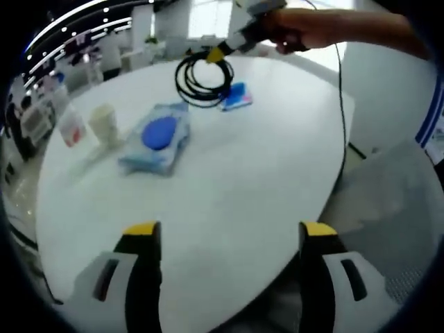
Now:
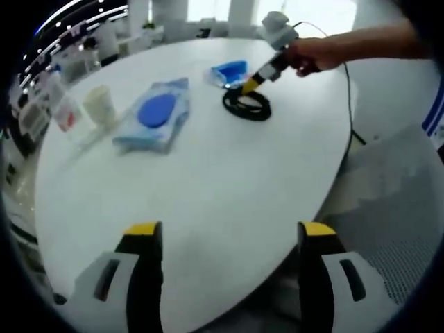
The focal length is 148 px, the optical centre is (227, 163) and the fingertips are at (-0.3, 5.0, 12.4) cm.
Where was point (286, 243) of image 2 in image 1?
[287, 251]
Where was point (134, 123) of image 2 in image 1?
[138, 145]
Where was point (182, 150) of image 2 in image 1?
[185, 172]
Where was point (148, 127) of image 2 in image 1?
[151, 150]
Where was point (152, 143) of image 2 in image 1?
[156, 166]
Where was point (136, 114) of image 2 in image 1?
[139, 135]
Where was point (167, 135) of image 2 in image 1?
[170, 159]
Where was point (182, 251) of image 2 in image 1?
[182, 263]
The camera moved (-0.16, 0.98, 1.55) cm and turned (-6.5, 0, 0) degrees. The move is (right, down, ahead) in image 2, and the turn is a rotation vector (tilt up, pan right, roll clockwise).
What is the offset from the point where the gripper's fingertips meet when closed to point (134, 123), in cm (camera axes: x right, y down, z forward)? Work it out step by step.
In image 1: (138, 145)
Lens distortion: too large to triangulate
Estimated depth ≈ 22.6 cm
Right of the camera ≈ -17.1 cm
Down from the camera ≈ -7.4 cm
Offset = (right, down, depth) - fingertips = (-17.1, -7.4, 22.6) - (-0.3, 5.0, 12.4) = (-16.8, -12.4, 10.2) cm
Would the fingertips close on that exact spot? no
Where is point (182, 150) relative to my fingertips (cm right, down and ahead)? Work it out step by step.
In image 1: (185, 172)
Lens distortion: small
With the camera's turn undone = (185, 172) rotated by (6.5, 0, 0) degrees = (185, 155)
Parallax in y = 155 - 150 = 5 px, too small to triangulate
Estimated depth ≈ 21.7 cm
Right of the camera ≈ -6.8 cm
Down from the camera ≈ -2.1 cm
Offset = (right, down, depth) - fingertips = (-6.8, -2.1, 21.7) - (-0.3, 5.0, 12.4) = (-6.5, -7.1, 9.3) cm
Would the fingertips close on that exact spot? no
